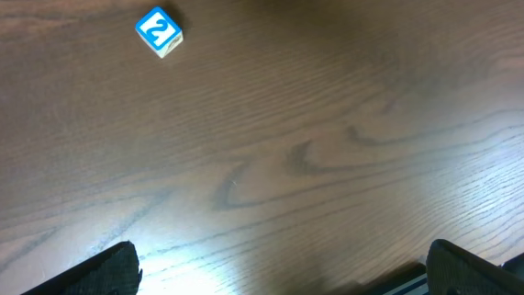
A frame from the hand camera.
Could you estimate how far the block at (159, 31) is from the camera?
Answer:
26.7 cm.
How do I reposition the tool tip sideways and up or down so it's aimed at the block at (159, 31)?
Answer:
Left by 10.9 cm / up by 6.1 cm.
